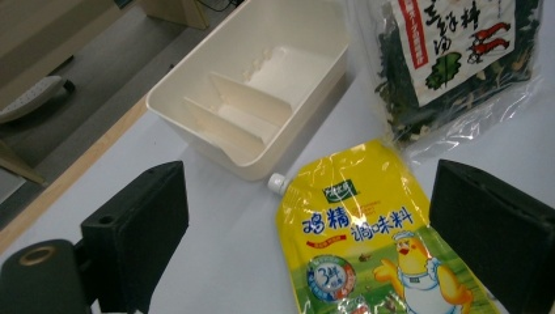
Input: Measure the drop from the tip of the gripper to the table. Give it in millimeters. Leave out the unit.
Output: 183
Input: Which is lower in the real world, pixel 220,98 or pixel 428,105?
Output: pixel 220,98
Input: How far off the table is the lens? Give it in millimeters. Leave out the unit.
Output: 282
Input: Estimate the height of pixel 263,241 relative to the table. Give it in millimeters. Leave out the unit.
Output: 0
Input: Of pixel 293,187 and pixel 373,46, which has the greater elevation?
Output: pixel 373,46
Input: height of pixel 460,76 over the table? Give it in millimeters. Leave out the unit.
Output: 69
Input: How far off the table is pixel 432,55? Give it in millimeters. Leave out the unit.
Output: 100
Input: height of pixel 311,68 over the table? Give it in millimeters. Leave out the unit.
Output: 0
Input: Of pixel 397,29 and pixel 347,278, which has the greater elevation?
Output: pixel 397,29
